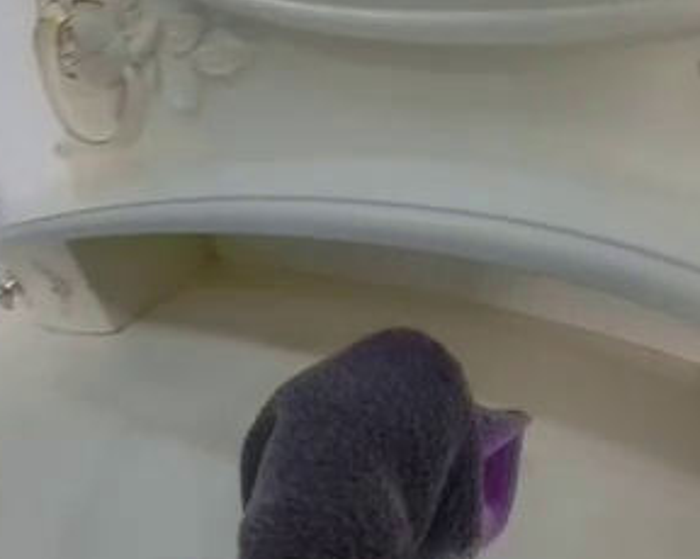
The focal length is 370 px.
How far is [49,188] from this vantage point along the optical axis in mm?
348

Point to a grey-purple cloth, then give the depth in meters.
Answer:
(353, 484), 0.066 meters

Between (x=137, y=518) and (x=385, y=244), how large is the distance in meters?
0.138

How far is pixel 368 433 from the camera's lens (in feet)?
0.250

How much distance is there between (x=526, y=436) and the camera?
0.452ft

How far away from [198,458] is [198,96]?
0.225 meters

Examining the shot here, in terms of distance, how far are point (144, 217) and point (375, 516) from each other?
0.433ft

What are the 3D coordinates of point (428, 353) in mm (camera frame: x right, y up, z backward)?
(21, -19, -97)

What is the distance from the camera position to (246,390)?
0.556 ft

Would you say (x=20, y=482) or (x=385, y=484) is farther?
(x=20, y=482)

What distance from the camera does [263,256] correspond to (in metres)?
0.279

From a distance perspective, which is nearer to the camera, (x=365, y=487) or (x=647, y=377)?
(x=365, y=487)

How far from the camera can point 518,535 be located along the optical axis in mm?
101

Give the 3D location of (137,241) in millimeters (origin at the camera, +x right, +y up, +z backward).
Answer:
(-139, 31, -230)

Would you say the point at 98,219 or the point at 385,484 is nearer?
the point at 385,484

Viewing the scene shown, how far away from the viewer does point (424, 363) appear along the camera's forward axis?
0.095 meters

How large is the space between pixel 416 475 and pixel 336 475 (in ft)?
0.066

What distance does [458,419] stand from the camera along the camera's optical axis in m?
0.087
